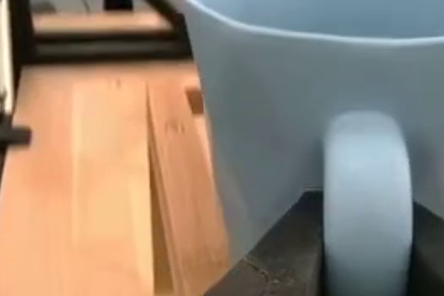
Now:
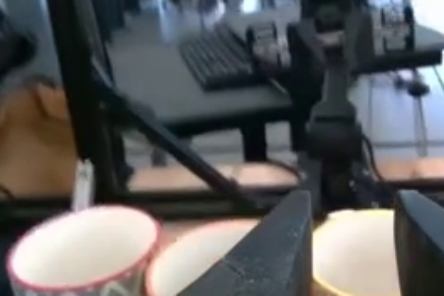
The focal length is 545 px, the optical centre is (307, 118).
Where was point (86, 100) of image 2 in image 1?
out of view
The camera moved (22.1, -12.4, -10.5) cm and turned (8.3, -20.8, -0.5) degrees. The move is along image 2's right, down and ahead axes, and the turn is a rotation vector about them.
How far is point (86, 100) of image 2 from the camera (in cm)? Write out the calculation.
Match in image 1: out of view, so can't triangulate
Depth by eye ≈ 76.3 cm
